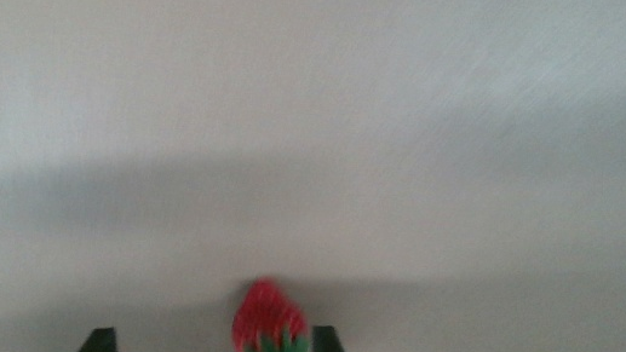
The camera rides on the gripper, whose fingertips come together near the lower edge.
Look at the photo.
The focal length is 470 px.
Hey, is the red strawberry within 4.3 cm of your fingertips right now? (Y/N)
Answer:
Y.
